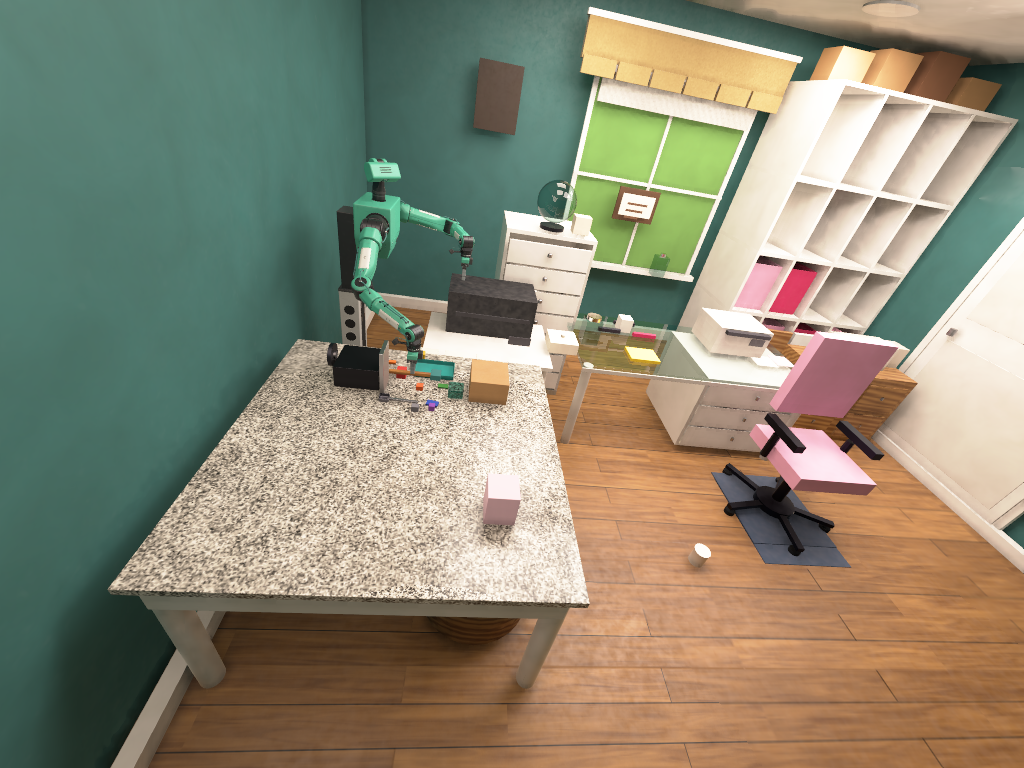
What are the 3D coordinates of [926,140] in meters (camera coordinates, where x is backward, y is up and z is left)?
(-3.477, 2.051, -3.491)

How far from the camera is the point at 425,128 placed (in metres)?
3.785

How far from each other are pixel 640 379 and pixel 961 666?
2767mm

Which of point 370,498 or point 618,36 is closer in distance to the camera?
point 370,498

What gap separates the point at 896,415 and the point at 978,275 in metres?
1.282

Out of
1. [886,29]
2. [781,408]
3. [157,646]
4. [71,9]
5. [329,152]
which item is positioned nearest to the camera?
[71,9]

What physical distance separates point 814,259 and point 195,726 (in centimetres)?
515.0

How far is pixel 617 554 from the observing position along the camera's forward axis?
2466 millimetres

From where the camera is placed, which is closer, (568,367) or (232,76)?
(232,76)

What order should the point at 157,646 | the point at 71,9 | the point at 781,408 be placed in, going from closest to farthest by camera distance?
the point at 71,9 → the point at 157,646 → the point at 781,408

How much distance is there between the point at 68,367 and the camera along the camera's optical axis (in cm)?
112.3

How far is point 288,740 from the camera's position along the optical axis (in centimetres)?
156.0

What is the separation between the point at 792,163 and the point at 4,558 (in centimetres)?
483.6

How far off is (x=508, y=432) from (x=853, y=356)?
7.084 ft

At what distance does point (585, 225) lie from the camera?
2959 mm

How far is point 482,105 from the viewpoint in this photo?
11.816ft

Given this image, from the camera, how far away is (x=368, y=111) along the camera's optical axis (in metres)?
3.688

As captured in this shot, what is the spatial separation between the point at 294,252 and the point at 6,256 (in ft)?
5.424

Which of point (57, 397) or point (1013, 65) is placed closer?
point (57, 397)

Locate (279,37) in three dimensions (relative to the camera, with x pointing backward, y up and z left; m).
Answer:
(-2.065, 1.734, 1.163)

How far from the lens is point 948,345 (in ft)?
11.390

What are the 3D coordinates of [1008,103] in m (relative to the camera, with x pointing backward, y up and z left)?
(-3.320, 2.256, -3.994)

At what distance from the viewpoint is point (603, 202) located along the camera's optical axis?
407.2 centimetres
